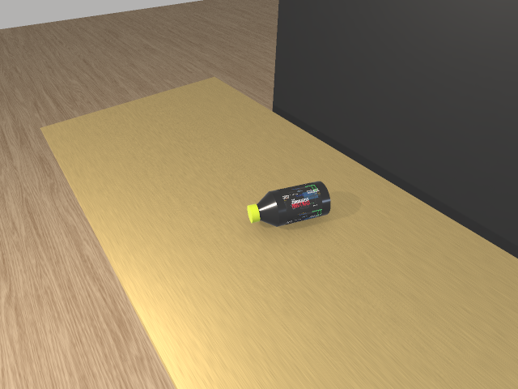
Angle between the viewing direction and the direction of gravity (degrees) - 45 degrees
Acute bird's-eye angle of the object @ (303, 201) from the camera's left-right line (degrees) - 18 degrees
